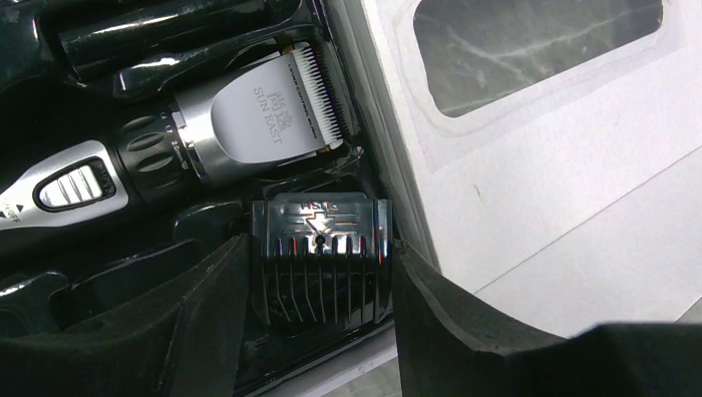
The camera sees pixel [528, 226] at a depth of 19.0 cm.
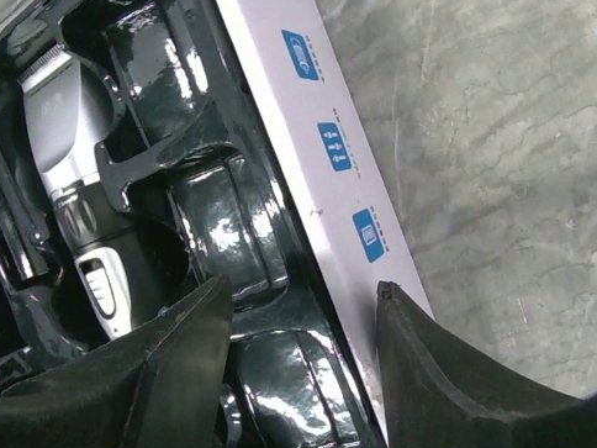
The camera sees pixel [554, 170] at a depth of 16.7 cm.
